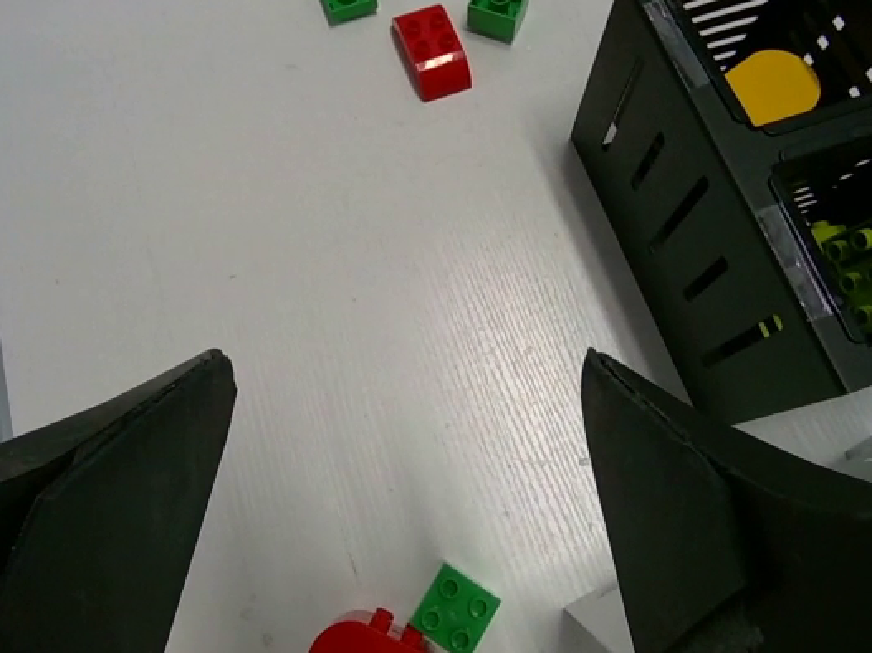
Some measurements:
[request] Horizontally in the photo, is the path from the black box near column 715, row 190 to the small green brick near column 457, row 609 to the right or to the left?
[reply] Left
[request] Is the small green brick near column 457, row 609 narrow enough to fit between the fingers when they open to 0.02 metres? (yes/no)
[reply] No
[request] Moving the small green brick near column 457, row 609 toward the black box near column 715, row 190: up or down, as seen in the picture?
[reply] Up
